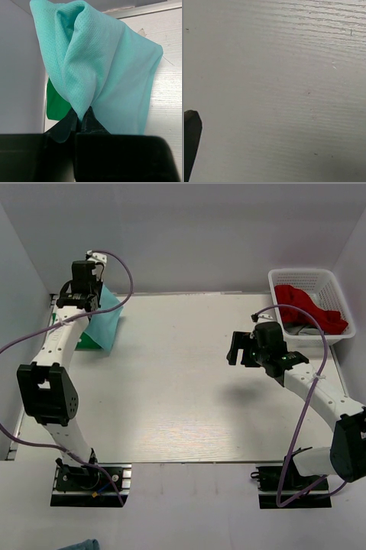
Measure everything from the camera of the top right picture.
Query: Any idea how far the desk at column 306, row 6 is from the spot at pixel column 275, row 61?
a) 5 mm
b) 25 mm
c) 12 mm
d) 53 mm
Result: d
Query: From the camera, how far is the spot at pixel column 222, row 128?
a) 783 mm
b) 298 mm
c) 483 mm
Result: b
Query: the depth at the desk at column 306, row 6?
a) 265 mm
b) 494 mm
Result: a
